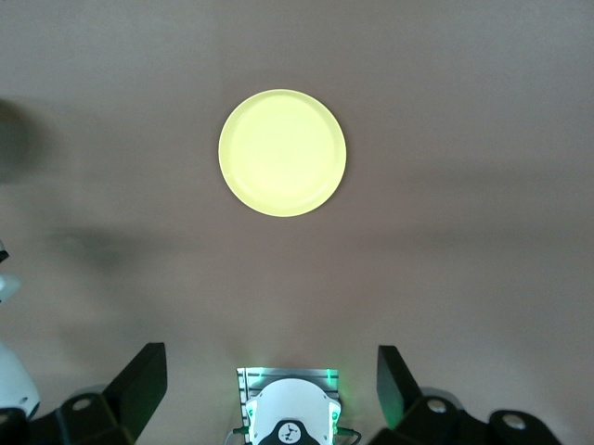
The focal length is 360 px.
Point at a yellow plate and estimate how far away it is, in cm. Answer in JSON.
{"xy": [281, 143], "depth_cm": 52.9}
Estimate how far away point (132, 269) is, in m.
0.620
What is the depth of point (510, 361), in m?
0.664
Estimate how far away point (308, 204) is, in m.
0.554
